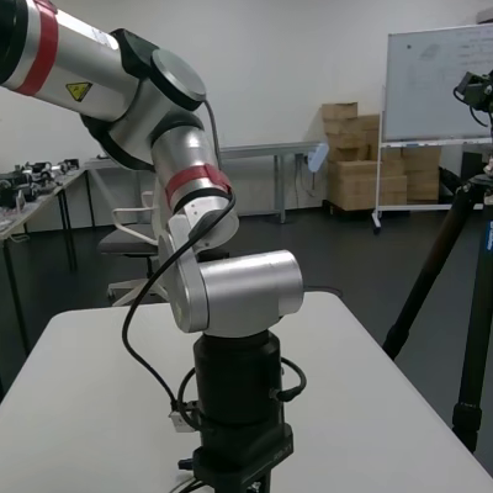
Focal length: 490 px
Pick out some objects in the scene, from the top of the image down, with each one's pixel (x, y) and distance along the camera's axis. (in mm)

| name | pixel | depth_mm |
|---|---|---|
| cardboard box | [329, 111] | 4698 |
| cardboard box | [355, 139] | 4707 |
| cardboard box | [335, 154] | 4821 |
| cardboard box | [424, 158] | 4804 |
| cardboard box | [342, 170] | 4682 |
| cardboard box | [422, 185] | 4886 |
| cardboard box | [351, 194] | 4732 |
| office chair | [137, 240] | 2821 |

